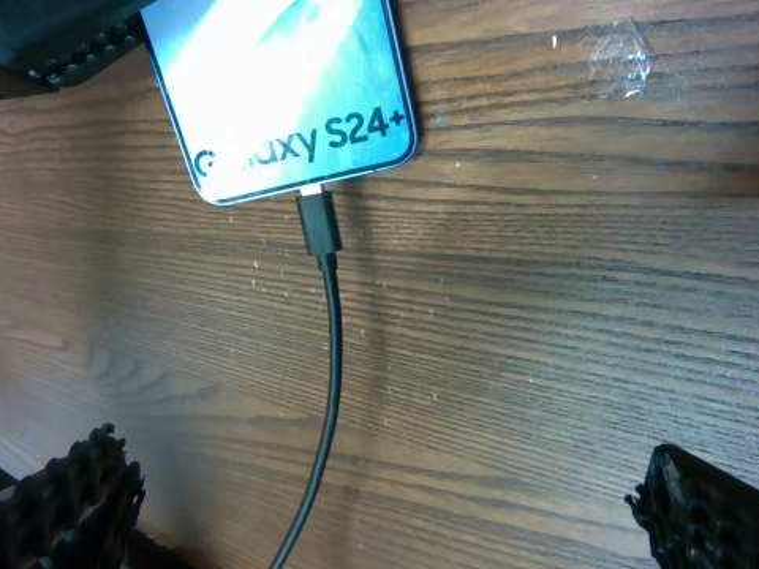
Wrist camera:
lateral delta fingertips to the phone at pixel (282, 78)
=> 3.8 centimetres left
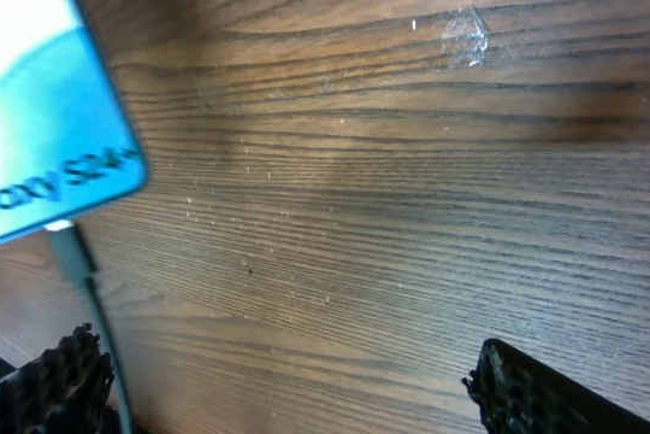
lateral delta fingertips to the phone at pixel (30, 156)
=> 8.9 centimetres left
